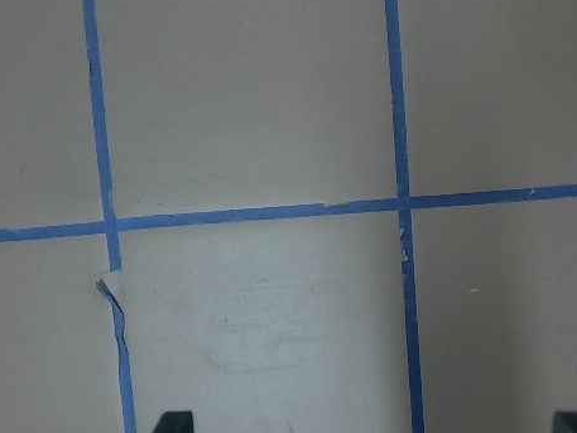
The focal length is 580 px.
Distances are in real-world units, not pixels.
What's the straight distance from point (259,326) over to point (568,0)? 0.360 m
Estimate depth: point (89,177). 0.498 m
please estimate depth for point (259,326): 0.492 m
